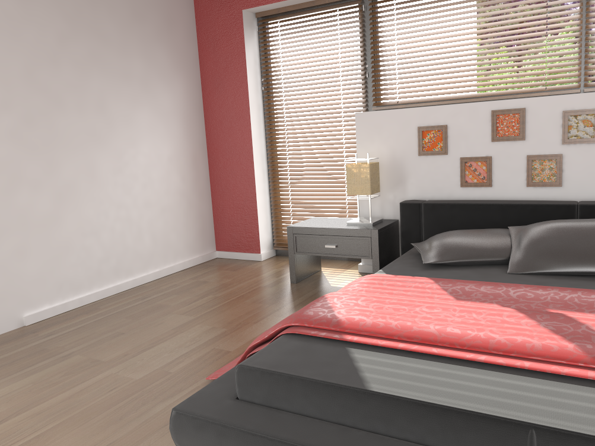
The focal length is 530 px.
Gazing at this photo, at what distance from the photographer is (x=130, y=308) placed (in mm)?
3498

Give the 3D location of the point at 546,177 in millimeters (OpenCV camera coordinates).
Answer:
(1549, -286, 3285)

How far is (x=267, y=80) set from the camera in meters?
4.50

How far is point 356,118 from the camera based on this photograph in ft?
12.6

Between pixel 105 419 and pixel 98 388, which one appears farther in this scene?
pixel 98 388

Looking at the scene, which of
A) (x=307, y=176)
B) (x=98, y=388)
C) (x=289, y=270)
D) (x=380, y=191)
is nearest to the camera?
(x=98, y=388)

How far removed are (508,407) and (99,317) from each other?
267 cm

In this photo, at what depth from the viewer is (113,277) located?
385cm

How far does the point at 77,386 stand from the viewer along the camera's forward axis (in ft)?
7.82

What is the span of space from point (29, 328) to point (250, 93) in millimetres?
2458

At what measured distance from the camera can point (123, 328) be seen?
3.10 meters

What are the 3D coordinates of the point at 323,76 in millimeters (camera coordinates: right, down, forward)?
(208, -1198, 4296)

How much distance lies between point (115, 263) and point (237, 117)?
159 cm

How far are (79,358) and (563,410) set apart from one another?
2262 mm

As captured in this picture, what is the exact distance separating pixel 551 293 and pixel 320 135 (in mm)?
2533

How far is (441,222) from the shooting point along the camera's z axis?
11.4 feet

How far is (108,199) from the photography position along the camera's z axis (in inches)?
149

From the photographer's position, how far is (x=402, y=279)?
100 inches

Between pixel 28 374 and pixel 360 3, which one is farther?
pixel 360 3

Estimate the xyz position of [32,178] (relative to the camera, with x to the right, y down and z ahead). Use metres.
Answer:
(-1.66, -0.28, 3.29)

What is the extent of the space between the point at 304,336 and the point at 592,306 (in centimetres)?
111

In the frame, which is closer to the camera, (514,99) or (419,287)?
(419,287)

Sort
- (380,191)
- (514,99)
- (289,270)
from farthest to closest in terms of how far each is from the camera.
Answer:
(289,270) > (380,191) > (514,99)
